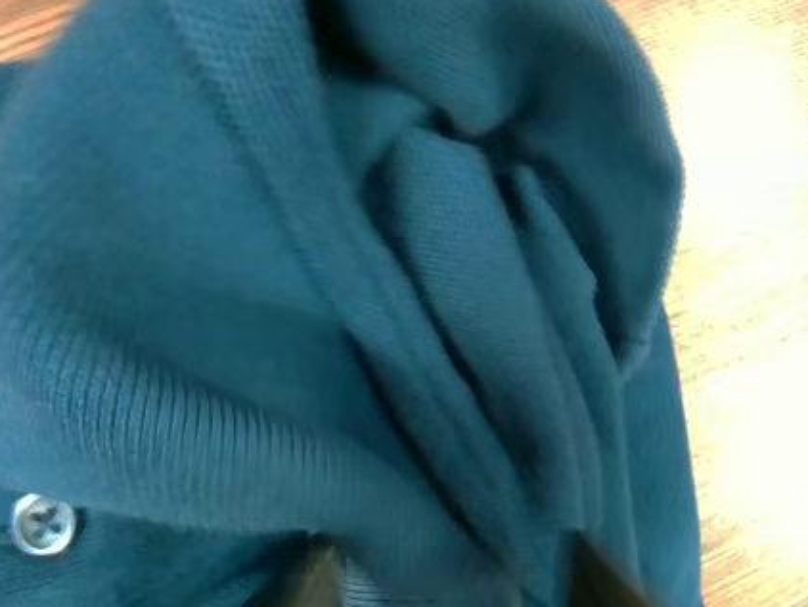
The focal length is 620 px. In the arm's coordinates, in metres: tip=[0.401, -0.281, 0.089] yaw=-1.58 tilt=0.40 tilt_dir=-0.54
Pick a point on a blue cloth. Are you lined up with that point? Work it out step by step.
Blue cloth: at (259, 242)
Where the gripper would land: (420, 492)
Gap right in the picture ≈ -0.029 m
Gap up in the picture ≈ 0.049 m
Picture right, in the arm's axes = (cos(yaw), sin(yaw)) = (cos(-1.58), sin(-1.58)) = (-0.009, -1.000)
Picture up, in the arm's axes = (-sin(yaw), cos(yaw)) = (1.000, -0.009)
Move = gap right × picture right + gap up × picture up = -0.029 × (-0.009, -1.000) + 0.049 × (1.000, -0.009) = (0.049, 0.029) m
New position = tip + move = (0.401, -0.281) + (0.049, 0.029) = (0.450, -0.252) m
Length of the move = √(0.049² + 0.029²) = 0.057 m
Lined up (within 0.02 m)? 0.057 ≥ 0.02, so no
